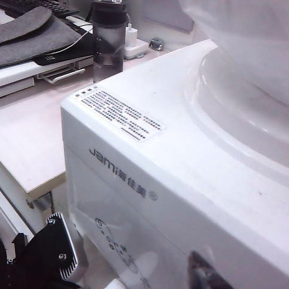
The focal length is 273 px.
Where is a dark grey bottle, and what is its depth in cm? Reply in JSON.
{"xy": [108, 39], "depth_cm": 56.7}
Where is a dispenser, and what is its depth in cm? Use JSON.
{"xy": [164, 156], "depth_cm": 17.2}
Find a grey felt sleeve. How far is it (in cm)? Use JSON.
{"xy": [7, 36], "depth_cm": 67.7}
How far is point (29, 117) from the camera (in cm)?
55.8
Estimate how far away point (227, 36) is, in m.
0.149
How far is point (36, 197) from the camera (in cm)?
42.5
